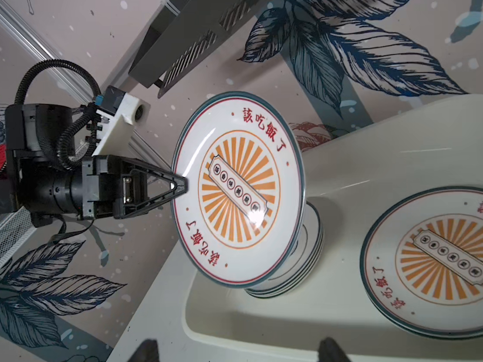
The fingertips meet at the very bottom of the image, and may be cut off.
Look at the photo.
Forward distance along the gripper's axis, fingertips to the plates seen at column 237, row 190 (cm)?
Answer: Still 19.9 cm.
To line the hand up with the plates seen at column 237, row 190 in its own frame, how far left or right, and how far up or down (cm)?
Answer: The gripper should go 0.3 cm right and 5.0 cm down.
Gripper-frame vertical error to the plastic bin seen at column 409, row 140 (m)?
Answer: It's 0.054 m down in the gripper's frame.
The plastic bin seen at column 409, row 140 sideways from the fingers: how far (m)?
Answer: Best guess: 0.261 m right.
